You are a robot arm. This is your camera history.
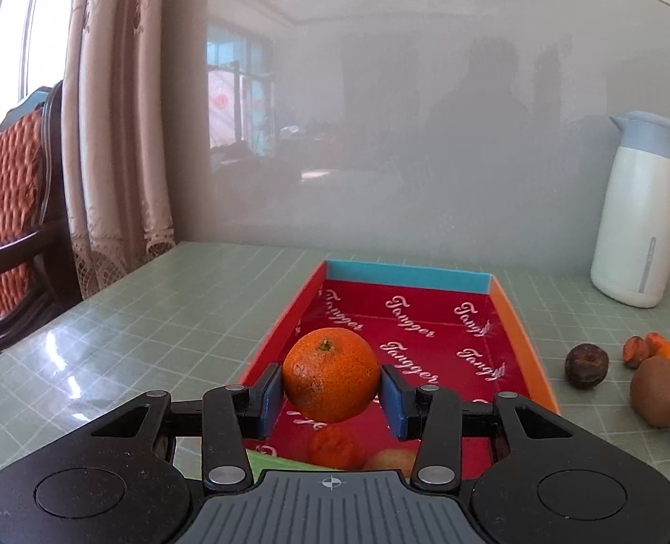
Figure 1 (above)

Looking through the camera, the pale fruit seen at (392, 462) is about 16.3 cm away.
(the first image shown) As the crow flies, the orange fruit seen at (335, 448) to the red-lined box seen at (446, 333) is 18.7 cm.
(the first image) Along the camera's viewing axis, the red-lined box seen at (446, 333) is 32.5 cm out.
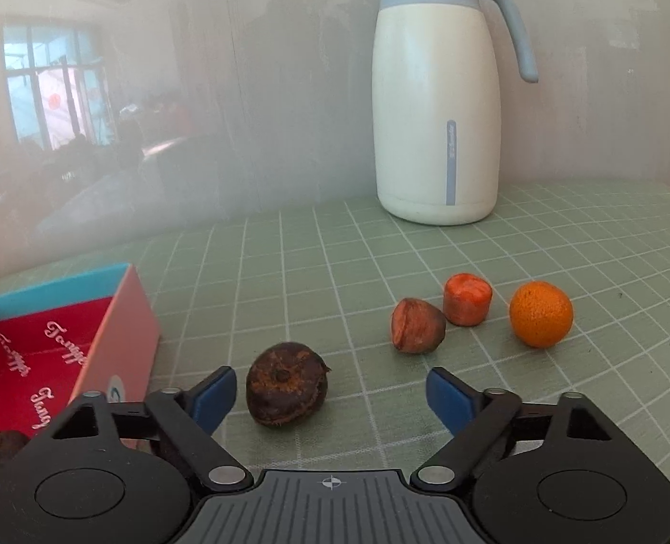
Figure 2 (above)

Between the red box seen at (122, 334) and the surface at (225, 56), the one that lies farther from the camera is the surface at (225, 56).
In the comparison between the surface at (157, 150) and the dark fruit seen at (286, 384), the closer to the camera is the dark fruit seen at (286, 384).
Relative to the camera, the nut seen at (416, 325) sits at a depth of 18.0 cm.
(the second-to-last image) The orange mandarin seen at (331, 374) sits 12.0 cm from the camera.
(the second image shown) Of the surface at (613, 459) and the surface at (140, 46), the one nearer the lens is the surface at (613, 459).
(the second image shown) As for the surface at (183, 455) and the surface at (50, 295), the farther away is the surface at (50, 295).
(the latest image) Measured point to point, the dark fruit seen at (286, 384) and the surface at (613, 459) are 13.5 cm apart.
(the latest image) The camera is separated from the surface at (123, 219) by 41.0 cm.
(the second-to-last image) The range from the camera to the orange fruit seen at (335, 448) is 17.5 cm.
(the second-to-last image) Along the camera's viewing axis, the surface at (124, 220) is 57.4 cm out.
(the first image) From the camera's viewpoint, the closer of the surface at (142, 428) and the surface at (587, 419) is the surface at (142, 428).
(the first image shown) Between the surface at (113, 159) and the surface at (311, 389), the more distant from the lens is the surface at (113, 159).
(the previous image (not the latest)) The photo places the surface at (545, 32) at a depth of 38.4 cm.
